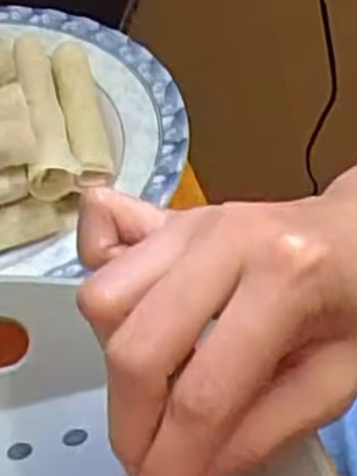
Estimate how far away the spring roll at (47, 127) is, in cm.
39.5
